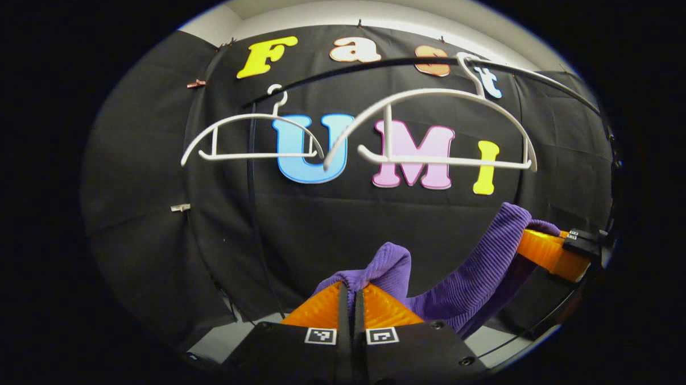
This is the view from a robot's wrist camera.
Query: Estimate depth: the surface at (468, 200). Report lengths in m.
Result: 0.727 m
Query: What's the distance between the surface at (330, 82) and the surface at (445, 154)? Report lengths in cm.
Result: 60.1 cm
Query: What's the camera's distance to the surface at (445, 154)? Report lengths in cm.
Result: 68.2 cm
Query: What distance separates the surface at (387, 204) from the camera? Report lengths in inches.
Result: 28.6 in
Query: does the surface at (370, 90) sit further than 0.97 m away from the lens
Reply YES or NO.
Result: NO
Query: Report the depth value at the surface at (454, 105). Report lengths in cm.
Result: 63.3 cm
